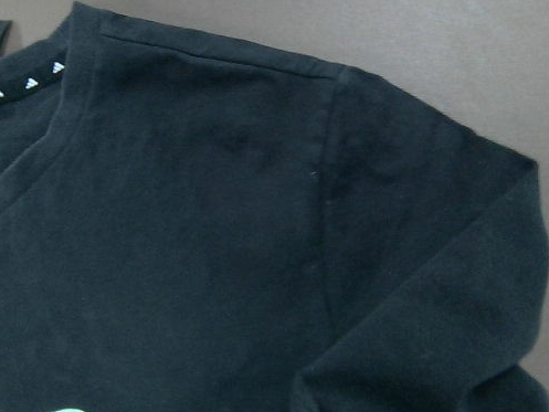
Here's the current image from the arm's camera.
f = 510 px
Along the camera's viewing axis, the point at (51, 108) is 26.6 centimetres out.
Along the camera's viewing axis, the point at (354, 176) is 22.8 centimetres out.
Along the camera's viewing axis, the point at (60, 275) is 25.0 centimetres out.
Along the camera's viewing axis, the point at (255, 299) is 22.4 centimetres out.
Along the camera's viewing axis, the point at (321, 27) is 24.8 centimetres out.
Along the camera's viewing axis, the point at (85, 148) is 25.7 centimetres out.
